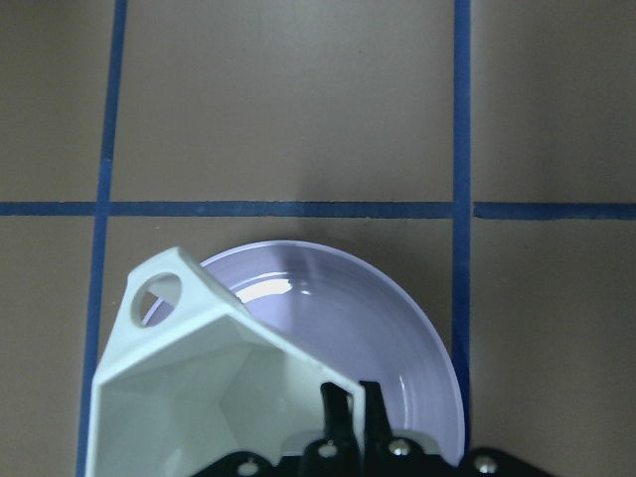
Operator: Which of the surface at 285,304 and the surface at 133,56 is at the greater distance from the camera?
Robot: surface at 133,56
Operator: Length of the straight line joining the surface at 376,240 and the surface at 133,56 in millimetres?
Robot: 216
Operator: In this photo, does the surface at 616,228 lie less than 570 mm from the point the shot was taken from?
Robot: Yes
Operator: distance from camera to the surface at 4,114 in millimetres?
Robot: 340
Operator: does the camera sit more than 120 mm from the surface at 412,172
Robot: Yes
